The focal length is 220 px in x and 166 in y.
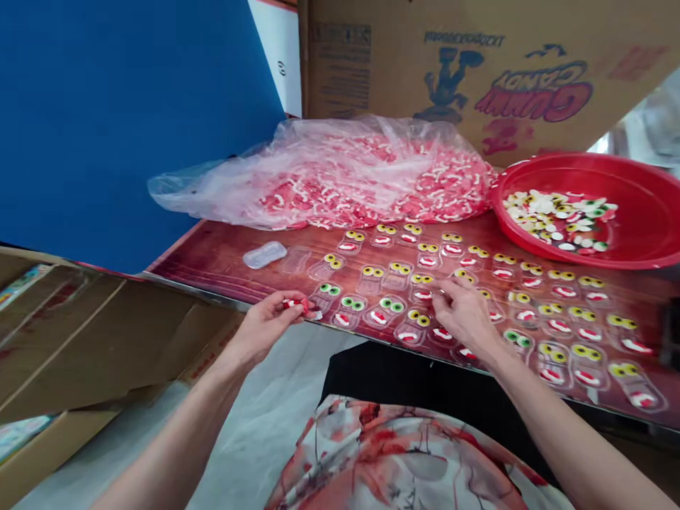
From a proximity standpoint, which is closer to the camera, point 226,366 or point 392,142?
point 226,366

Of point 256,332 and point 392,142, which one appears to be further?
point 392,142

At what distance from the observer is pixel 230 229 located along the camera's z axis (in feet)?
1.682

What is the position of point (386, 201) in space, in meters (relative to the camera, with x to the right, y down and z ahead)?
(0.092, -0.138, 0.434)

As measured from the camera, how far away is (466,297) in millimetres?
274

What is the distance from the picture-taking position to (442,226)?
45.2cm

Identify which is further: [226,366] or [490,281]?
[490,281]

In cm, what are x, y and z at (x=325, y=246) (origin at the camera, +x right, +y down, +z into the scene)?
(-2.7, -2.1, 45.4)

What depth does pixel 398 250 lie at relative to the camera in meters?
0.432

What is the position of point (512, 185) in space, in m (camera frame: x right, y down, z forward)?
(0.339, -0.179, 0.409)

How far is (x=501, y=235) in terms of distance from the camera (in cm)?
43.4

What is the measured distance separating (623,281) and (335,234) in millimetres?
554

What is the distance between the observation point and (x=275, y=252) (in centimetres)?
44.6

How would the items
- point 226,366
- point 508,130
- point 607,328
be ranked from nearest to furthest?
point 226,366, point 607,328, point 508,130

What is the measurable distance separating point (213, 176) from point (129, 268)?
603 millimetres

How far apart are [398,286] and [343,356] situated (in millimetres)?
203

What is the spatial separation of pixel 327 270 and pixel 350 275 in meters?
0.046

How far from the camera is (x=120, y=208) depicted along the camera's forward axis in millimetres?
718

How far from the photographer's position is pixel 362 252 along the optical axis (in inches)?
17.30

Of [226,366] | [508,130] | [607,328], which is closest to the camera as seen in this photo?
[226,366]

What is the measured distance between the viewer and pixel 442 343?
329 millimetres

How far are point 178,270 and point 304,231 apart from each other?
26.2cm

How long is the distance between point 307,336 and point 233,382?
710 mm
